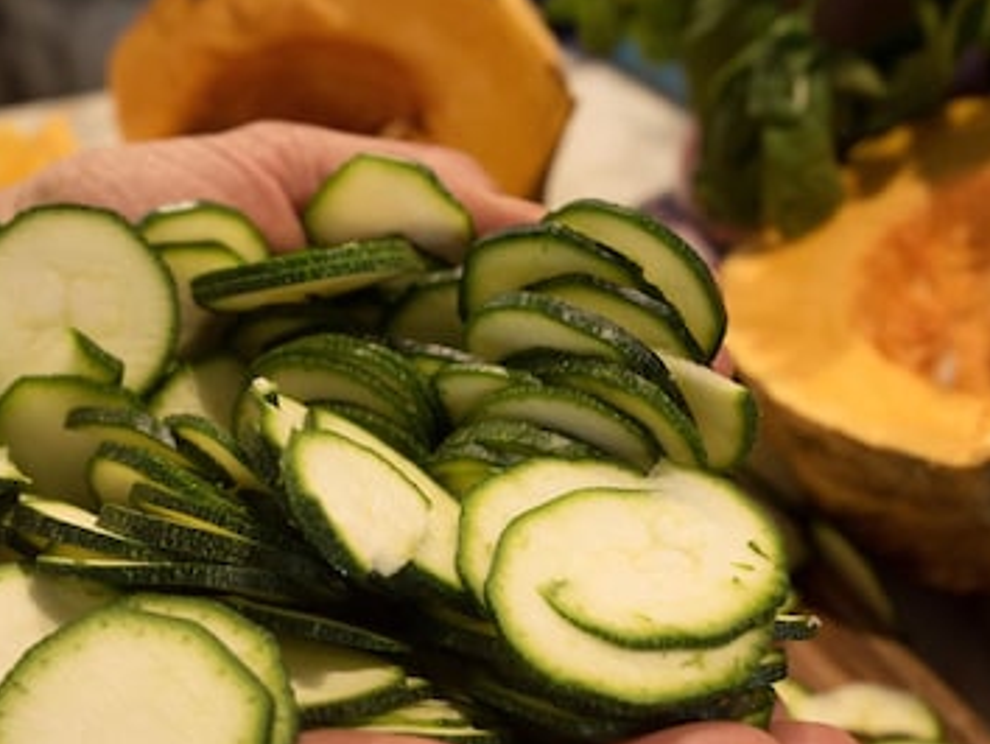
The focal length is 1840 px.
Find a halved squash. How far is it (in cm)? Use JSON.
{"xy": [350, 43], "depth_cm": 61.5}
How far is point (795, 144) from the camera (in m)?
0.501
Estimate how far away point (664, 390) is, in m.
0.359
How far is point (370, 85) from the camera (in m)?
0.631
